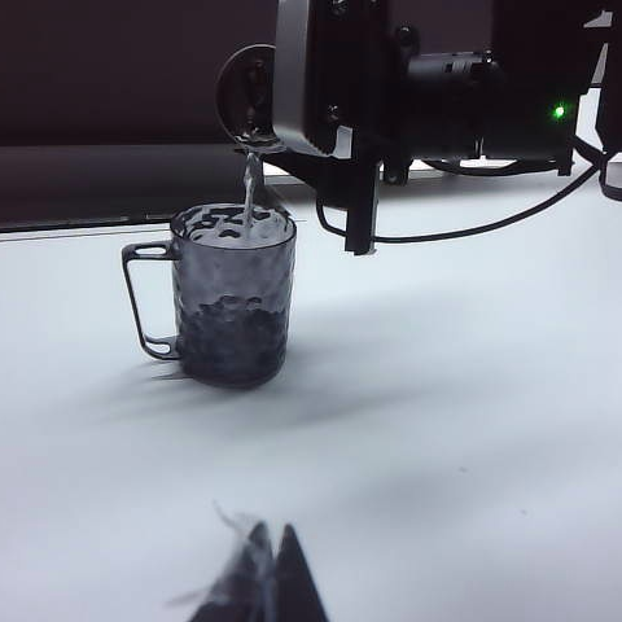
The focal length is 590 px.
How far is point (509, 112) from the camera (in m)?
0.304
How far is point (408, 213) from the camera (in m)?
0.706
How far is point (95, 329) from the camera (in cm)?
42.5
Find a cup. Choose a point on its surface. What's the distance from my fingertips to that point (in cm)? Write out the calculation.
Where the fingertips would meet: pixel (270, 548), depth ≈ 9.5 cm
Cup: pixel (232, 290), depth ≈ 34.7 cm
Forward = object depth - fingertip depth = 34.7 - 9.5 = 25.2 cm
Right of the fingertips ≈ -4.8 cm
Down from the fingertips ≈ -5.1 cm
Straight-line distance = √(forward² + right² + down²) = √(25.2² + (-4.8)² + (-5.1)²) = 26.2 cm
